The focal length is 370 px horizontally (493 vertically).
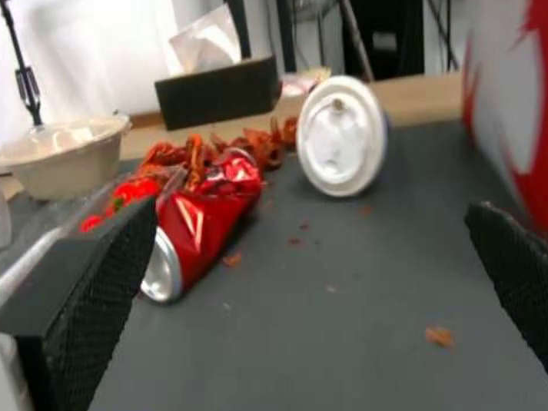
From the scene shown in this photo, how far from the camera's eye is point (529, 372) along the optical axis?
0.20 meters

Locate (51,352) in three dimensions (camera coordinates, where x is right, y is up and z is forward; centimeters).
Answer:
(-4.0, -2.0, 6.9)

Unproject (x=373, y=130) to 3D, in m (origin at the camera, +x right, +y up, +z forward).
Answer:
(0.095, 0.054, 0.353)

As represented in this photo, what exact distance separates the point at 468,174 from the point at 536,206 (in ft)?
0.40

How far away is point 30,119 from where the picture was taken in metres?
0.98

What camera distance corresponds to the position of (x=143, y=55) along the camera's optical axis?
79.8cm

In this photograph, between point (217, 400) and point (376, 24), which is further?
point (376, 24)

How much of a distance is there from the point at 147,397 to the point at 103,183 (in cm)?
37.6

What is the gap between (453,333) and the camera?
22.5 centimetres

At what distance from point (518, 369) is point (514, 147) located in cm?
14.0

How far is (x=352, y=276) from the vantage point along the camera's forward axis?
28.6 cm

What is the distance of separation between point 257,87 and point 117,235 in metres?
0.63

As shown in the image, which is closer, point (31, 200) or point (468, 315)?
point (468, 315)

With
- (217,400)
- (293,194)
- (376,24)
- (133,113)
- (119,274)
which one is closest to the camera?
(119,274)

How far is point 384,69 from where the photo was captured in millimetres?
2497

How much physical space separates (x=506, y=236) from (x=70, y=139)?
2.092 ft

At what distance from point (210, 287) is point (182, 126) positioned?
488mm

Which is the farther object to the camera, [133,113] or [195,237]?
[133,113]

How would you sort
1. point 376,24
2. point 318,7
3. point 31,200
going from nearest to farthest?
point 31,200, point 318,7, point 376,24

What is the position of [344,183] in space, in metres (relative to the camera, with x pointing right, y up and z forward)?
(0.071, 0.017, 0.372)

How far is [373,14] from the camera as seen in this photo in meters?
2.45

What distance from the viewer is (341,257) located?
1.012 ft

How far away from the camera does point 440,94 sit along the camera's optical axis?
23.45 inches
